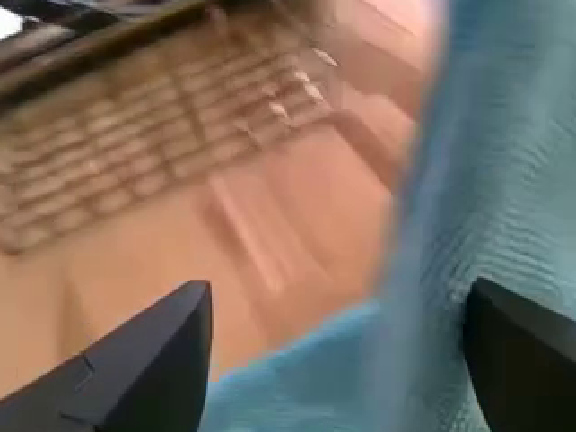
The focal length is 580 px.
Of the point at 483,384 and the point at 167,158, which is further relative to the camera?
the point at 167,158

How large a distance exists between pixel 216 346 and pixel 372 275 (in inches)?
3.51

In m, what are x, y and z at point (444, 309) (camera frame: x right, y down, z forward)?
(0.028, 0.017, 0.105)

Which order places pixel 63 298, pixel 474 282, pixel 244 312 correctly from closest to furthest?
pixel 474 282 < pixel 244 312 < pixel 63 298

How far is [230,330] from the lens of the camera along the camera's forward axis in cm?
30.6

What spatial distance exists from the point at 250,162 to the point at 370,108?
0.09 meters

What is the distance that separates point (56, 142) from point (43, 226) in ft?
0.35

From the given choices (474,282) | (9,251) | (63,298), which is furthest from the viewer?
(9,251)

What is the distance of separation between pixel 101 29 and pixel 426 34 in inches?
11.75

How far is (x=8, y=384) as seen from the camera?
12.68 inches

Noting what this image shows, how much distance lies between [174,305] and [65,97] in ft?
1.64

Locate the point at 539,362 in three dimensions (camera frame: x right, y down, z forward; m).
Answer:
(0.034, 0.020, 0.078)

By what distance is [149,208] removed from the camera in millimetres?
393

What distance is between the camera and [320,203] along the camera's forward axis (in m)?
0.35

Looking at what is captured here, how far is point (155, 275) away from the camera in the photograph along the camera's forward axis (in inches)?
13.73

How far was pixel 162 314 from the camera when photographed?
8.8 cm

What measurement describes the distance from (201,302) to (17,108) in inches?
20.83

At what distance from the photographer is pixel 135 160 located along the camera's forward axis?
437 mm

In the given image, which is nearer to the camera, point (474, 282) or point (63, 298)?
point (474, 282)

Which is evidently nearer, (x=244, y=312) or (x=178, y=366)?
(x=178, y=366)

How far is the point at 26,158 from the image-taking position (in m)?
0.48

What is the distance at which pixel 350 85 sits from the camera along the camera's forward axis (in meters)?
0.43

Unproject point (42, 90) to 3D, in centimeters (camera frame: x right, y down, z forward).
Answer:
(-23.8, -12.2, 55.8)
